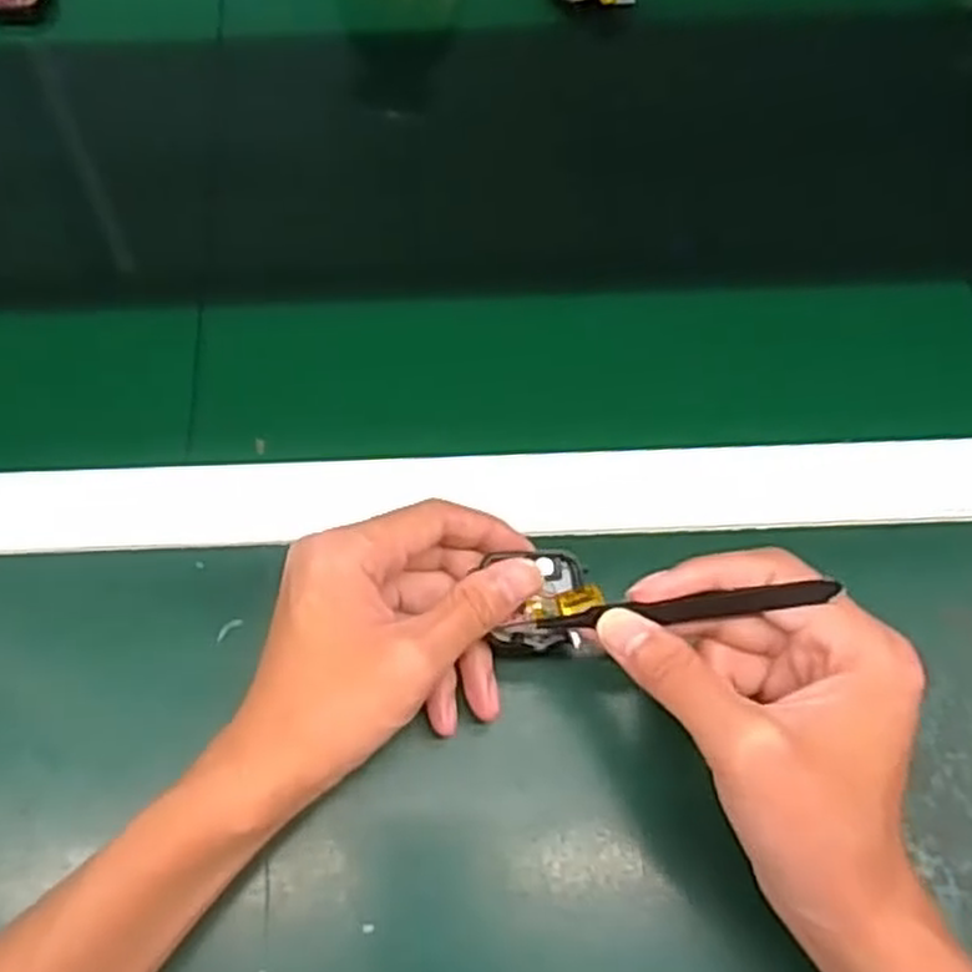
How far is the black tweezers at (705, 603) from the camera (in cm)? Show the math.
Edge pixels: (535, 626), (842, 589)
Actual span across the view: about 11.3 cm
Span in pixels = sqrt((842 - 535)^2 + (626 - 589)^2) = 309 px
Focal length: about 900 px
Depth = focal length * actual span / span in pixels = 900 * 11.3 / 309 = 32.9 cm
